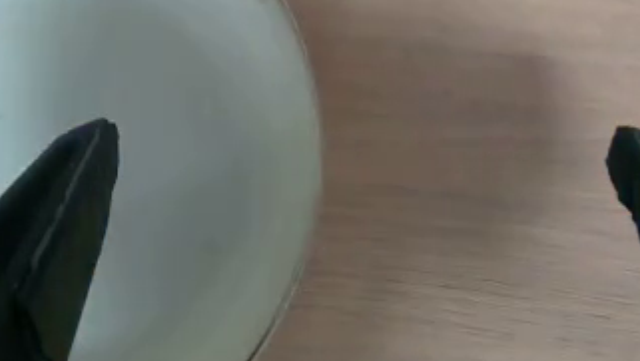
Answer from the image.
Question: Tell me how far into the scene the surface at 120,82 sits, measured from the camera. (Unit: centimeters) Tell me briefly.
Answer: Roughly 16.6 cm.

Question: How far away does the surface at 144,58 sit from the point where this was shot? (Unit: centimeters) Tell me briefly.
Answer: Approximately 16.6 cm.

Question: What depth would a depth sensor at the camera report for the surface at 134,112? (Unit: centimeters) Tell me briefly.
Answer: The camera is 16.5 cm from the surface at 134,112.

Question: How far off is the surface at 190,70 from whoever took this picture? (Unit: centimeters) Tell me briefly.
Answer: 16.4 cm.

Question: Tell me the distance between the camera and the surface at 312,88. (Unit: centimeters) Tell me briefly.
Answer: Maybe 15.6 cm.

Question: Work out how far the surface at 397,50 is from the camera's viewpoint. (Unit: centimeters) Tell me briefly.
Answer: About 15.8 cm from the camera.

